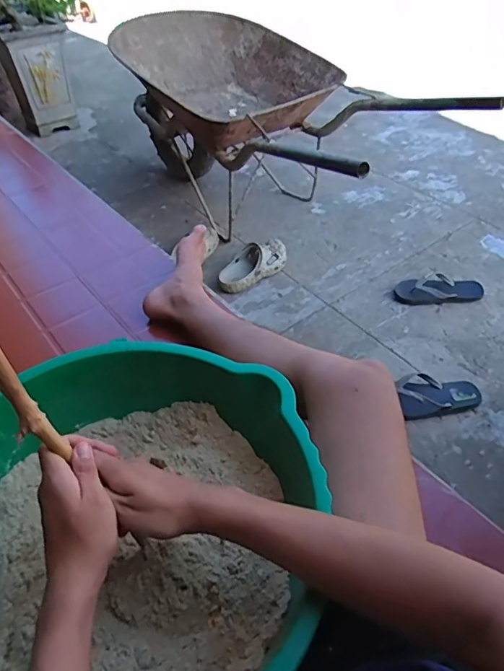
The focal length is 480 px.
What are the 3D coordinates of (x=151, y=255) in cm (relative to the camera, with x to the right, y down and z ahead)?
(-24.5, -19.6, 116.4)

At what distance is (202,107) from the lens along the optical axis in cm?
167.3

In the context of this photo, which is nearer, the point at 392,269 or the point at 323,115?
the point at 392,269

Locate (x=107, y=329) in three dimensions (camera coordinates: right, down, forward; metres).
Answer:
(-0.294, -0.012, 0.974)

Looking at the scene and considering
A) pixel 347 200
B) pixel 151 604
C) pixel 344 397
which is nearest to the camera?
pixel 151 604

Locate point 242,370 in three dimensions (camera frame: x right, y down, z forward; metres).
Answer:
(-0.013, 0.045, 0.619)

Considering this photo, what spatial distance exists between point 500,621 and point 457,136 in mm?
2339

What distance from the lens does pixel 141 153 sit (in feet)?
7.388

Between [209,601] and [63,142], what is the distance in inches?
101.98

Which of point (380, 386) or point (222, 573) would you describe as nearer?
point (222, 573)

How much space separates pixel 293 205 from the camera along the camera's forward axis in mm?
1893

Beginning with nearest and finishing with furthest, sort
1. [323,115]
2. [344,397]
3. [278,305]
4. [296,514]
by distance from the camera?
[296,514], [344,397], [278,305], [323,115]

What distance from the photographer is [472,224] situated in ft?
5.636

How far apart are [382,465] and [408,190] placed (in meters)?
1.625

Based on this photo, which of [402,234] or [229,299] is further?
[402,234]

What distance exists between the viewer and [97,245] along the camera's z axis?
1.226m

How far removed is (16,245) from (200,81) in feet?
3.207

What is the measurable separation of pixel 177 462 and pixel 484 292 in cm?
116.1

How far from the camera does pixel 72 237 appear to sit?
126.3 cm

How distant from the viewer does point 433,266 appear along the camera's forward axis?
1.552 meters

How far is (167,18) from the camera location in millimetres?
1729

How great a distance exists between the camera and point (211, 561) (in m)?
0.552

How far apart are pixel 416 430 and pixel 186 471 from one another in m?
0.662
